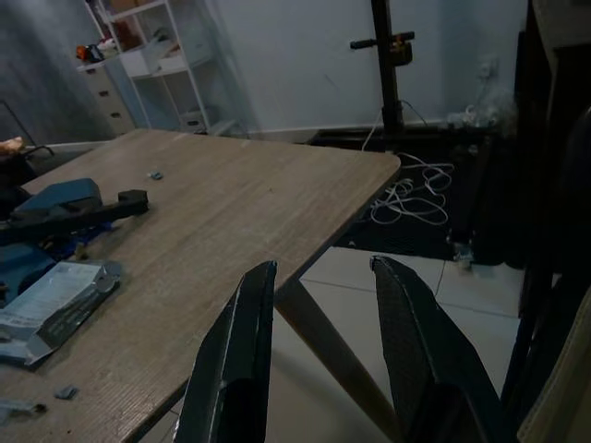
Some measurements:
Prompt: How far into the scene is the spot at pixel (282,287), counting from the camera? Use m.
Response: 0.291

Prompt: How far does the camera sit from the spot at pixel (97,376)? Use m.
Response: 0.268

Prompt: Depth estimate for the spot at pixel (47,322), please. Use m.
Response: 0.305

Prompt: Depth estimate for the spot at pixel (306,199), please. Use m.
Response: 0.386

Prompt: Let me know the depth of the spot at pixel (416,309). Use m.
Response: 0.080

